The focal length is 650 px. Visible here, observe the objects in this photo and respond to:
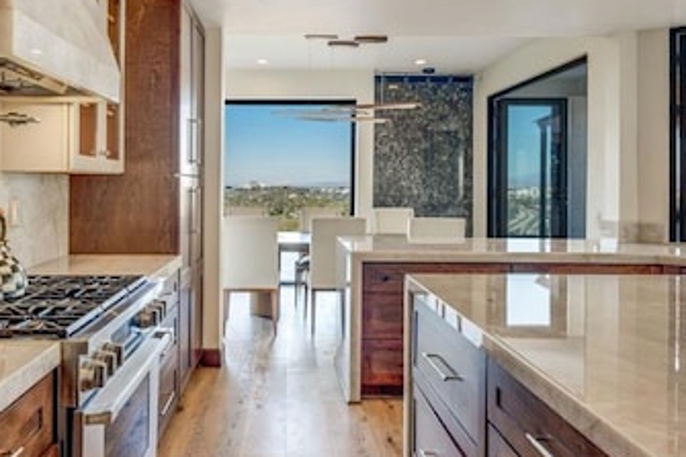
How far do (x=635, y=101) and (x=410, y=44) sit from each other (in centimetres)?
236

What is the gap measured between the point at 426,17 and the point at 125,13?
76.7 inches

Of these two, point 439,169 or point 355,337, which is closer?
point 355,337

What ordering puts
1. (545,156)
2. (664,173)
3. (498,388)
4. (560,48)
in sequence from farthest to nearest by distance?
(545,156)
(560,48)
(664,173)
(498,388)

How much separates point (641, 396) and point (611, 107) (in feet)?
13.6

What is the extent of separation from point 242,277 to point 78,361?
3907mm

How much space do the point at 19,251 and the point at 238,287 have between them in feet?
9.39

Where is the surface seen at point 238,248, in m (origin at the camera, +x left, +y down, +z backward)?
(0.89, 0.16, -5.43)

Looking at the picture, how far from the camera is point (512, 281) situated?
7.99ft

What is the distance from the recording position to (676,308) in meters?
1.87

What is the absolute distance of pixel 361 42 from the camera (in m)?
5.25

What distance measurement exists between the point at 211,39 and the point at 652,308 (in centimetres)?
344

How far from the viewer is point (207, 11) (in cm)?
392

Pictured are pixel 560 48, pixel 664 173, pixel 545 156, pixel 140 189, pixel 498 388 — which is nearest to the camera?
pixel 498 388

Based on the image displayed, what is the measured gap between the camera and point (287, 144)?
25.8 ft

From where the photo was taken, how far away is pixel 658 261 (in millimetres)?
3773

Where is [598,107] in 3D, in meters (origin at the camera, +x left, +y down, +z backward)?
(-1.95, -0.94, -5.11)

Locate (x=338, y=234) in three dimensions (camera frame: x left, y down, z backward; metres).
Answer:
(0.05, 0.04, -5.55)

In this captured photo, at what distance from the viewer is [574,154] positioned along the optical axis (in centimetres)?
659

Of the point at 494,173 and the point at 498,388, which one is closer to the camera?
the point at 498,388

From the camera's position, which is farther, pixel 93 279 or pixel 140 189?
pixel 140 189

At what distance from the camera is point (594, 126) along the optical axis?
5.21 m

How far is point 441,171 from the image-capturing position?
830cm
